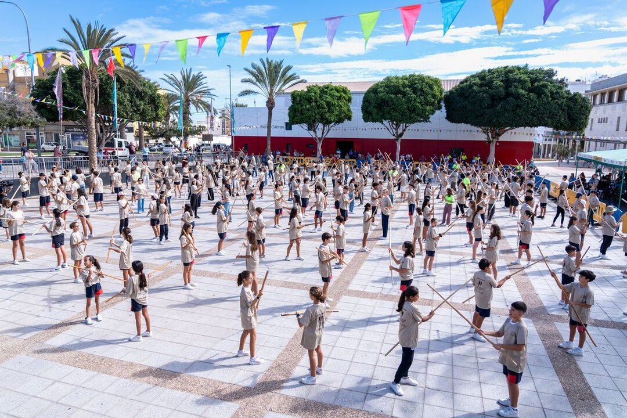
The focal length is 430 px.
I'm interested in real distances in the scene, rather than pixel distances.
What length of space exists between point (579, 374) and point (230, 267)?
26.6 ft

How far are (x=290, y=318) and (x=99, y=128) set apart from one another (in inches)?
1609

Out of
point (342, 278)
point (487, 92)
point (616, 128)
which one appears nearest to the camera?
point (342, 278)

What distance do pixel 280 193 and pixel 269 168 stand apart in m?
13.2

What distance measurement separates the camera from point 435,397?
20.2 ft

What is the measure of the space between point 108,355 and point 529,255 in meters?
10.4

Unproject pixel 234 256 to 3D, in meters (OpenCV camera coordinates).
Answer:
(-2.33, 1.41, 12.56)

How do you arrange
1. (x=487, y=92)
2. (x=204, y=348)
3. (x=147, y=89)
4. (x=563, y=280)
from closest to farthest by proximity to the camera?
(x=204, y=348)
(x=563, y=280)
(x=487, y=92)
(x=147, y=89)

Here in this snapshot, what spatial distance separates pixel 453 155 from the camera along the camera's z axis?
4072cm

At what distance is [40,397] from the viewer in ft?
19.9

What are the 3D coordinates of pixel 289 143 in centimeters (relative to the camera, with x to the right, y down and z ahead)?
(-259, -725, 4694)

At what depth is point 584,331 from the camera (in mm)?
7281

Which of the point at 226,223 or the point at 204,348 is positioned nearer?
the point at 204,348

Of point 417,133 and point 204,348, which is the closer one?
point 204,348

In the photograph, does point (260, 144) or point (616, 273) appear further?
point (260, 144)

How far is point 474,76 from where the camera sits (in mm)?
34875

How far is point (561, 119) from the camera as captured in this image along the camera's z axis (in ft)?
107

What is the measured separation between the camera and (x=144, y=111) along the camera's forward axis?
40.8 metres

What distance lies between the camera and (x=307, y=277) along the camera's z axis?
35.6ft

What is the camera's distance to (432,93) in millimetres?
35781

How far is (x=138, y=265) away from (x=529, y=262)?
33.7 feet

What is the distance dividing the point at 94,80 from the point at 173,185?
9.28 metres

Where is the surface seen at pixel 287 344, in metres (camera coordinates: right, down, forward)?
(-0.47, 2.41, 7.58)
